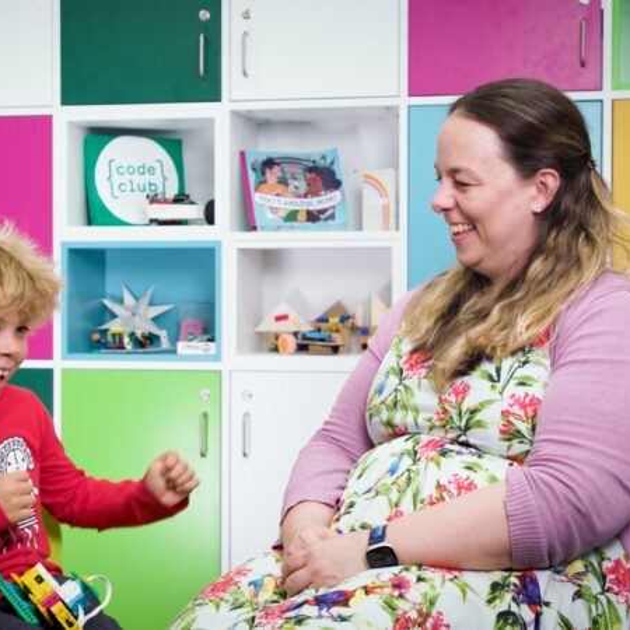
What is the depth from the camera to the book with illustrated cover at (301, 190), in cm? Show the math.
Edge pixels: (244, 190), (345, 190)
True span across the line of sight ≈ 28.2 cm
Span in pixels = 345 − 244 = 101 px
Focal length ≈ 1070 px
Depth = focal length × true span ÷ span in pixels = 1070 × 28.2 ÷ 101 = 298.8 cm
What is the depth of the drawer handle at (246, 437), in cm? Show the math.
Edge pixels: (247, 411), (246, 458)
True span across the line of sight ≈ 12.7 cm
Span in pixels = √((247 − 246)² + (458 − 411)²) = 47 px
Depth = focal length × true span ÷ span in pixels = 1070 × 12.7 ÷ 47 = 289.1 cm
